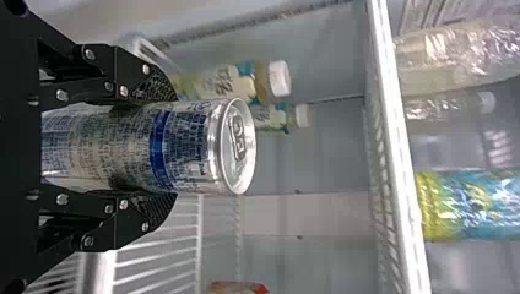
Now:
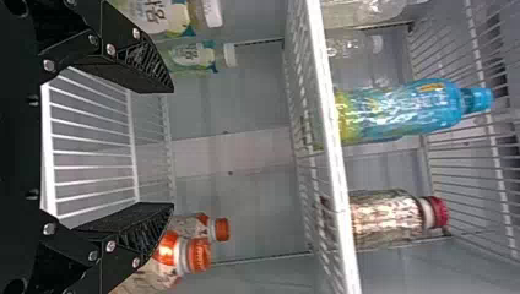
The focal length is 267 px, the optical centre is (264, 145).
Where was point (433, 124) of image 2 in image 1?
out of view
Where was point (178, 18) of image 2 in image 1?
[245, 91]
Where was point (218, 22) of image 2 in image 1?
[285, 91]
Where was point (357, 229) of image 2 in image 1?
out of view
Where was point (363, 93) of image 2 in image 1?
[465, 178]
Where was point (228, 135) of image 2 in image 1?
[300, 195]
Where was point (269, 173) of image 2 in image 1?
[343, 243]
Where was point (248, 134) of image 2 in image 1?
[321, 196]
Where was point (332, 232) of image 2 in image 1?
out of view
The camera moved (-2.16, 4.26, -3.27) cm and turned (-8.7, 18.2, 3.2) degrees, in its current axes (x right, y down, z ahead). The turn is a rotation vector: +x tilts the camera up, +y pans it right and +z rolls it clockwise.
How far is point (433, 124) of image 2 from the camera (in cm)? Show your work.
Same point in image 1: out of view, so can't triangulate
Estimated depth ≈ 30.2 cm
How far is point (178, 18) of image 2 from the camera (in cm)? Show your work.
Same point in image 1: (245, 91)
Lens distortion: small
Without the rotation = (245, 91) rotated by (8.7, -18.2, -3.2) degrees = (147, 44)
Shift in x = 147 − 178 = -31 px
Pixels from centre = 147 − 264 = -117 px
Depth = (focal length × move right − pixels from centre × move ahead) ÷ shift = (267 × (-2.16) − (-117) × (-3.27)) ÷ (-31) = (-576.72 − 382.59) ÷ (-31) = -959.31 ÷ (-31) = 30.9 cm
